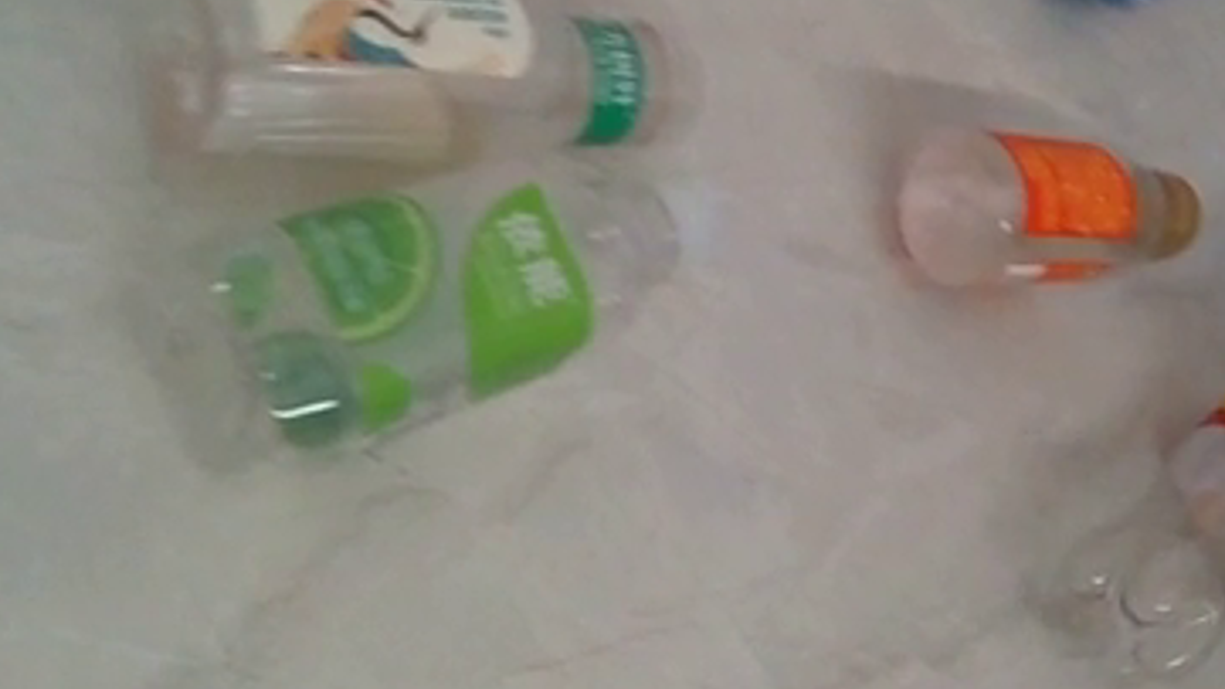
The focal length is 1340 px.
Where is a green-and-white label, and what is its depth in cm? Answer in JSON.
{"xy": [612, 42], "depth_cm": 40.5}
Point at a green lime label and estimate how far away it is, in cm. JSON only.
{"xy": [527, 296], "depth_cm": 35.0}
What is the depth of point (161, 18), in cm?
37.3
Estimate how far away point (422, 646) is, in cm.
36.2
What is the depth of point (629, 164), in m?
0.46
